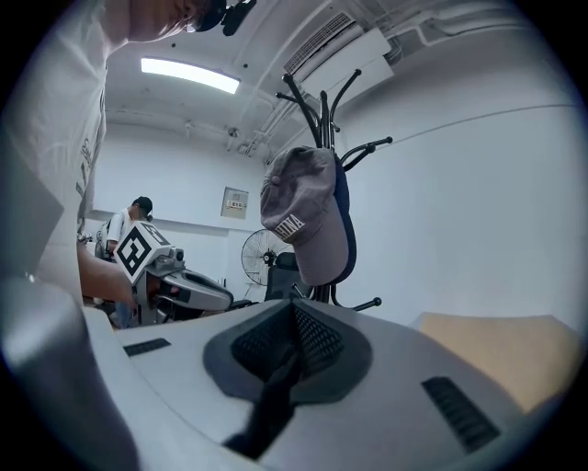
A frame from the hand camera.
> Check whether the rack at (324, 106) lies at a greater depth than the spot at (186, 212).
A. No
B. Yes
A.
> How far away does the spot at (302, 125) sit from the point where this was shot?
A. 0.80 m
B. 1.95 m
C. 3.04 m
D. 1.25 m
B.
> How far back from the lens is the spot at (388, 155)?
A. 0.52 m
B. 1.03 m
B.
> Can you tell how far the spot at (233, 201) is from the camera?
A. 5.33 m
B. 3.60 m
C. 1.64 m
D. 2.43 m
D.
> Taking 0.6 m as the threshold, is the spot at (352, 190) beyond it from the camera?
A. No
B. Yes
B.
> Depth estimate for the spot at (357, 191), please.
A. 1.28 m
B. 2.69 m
A.
